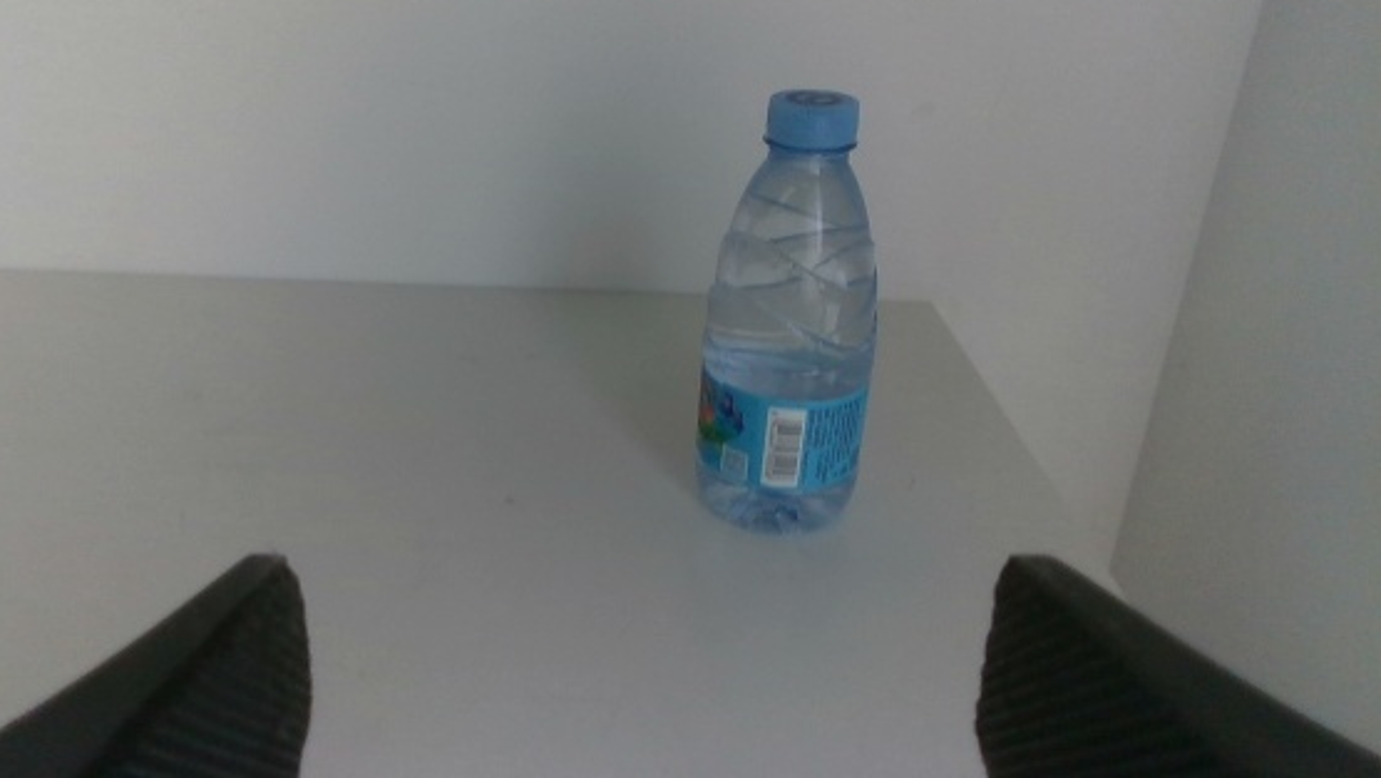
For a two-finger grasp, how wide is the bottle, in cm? 6.3 cm
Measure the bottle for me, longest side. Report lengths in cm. 16.9 cm
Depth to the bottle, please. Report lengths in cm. 41.0 cm
